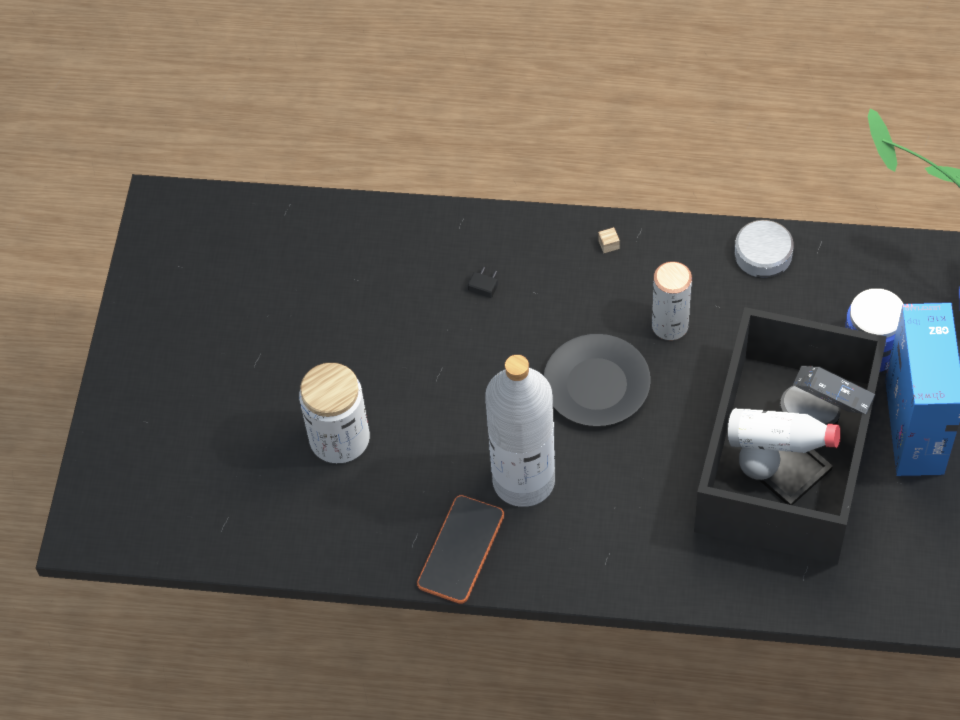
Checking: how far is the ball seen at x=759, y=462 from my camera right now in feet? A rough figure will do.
10 feet.
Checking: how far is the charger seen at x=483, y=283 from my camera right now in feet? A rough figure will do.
10 feet.
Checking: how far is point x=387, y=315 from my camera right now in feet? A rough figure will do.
10 feet.
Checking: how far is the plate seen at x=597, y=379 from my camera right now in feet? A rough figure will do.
10 feet.
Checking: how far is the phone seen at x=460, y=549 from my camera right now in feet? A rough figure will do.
10 feet.
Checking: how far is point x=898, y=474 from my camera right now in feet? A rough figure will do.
10 feet.
